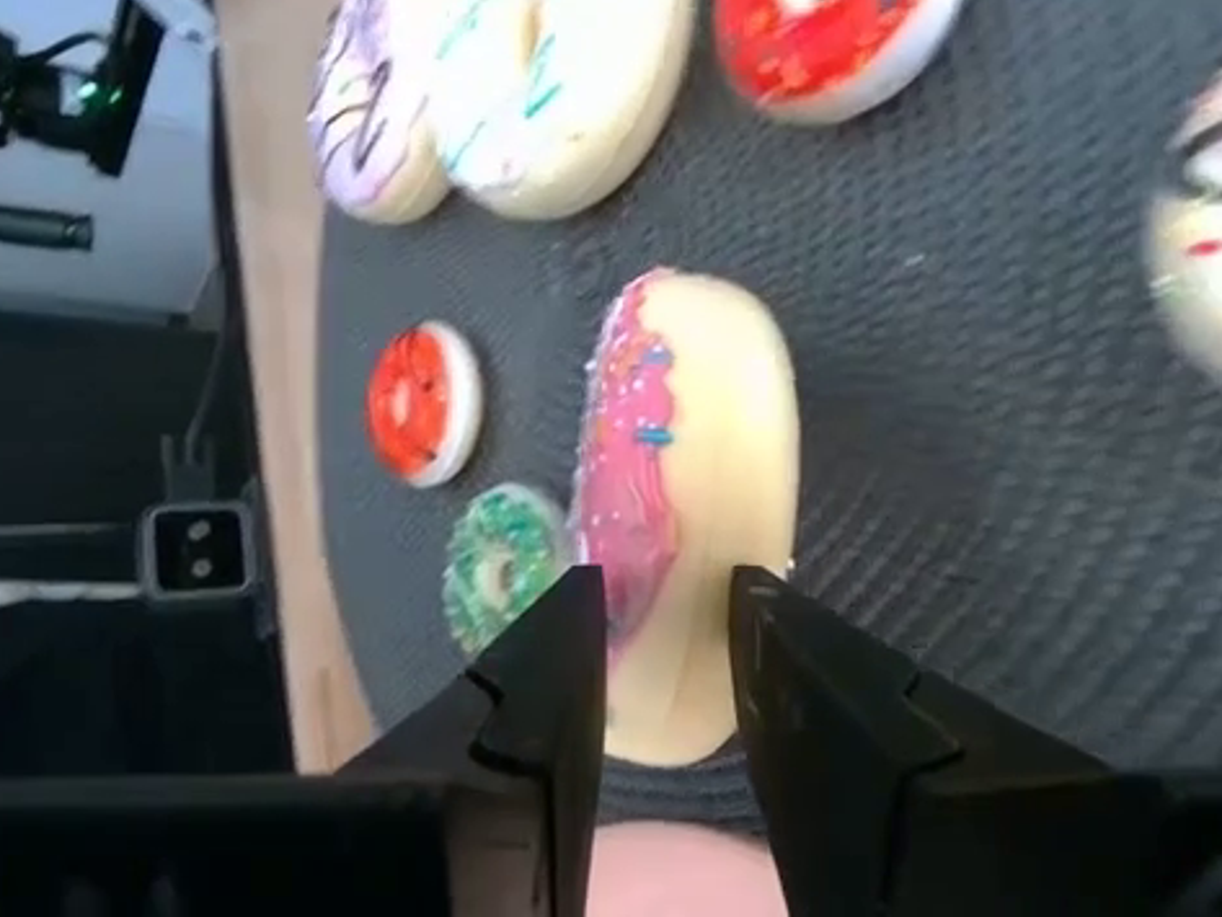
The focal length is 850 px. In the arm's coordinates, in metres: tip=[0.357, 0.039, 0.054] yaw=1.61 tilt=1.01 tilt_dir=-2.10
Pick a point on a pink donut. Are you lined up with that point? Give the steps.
Pink donut: pixel (688, 504)
Going straight down, the gripper lands at: (682, 601)
Offset right in the image ≈ 0.007 m
Offset up in the image ≈ 0.012 m
Image right, in the arm's axes = (cos(yaw), sin(yaw)) = (cos(1.61), sin(1.61)) = (-0.039, 0.999)
Image up, in the arm's axes = (-sin(yaw), cos(yaw)) = (-0.999, -0.039)
Move = offset right × image right + offset up × image up = 0.007 × (-0.039, 0.999) + 0.012 × (-0.999, -0.039) = (-0.012, 0.007) m
New position = tip + move = (0.357, 0.039) + (-0.012, 0.007) = (0.345, 0.046) m
Distance to move = √((-0.012)² + 0.007²) = 0.014 m
Lined up (within 0.02 m)? 0.014 < 0.02, so yes
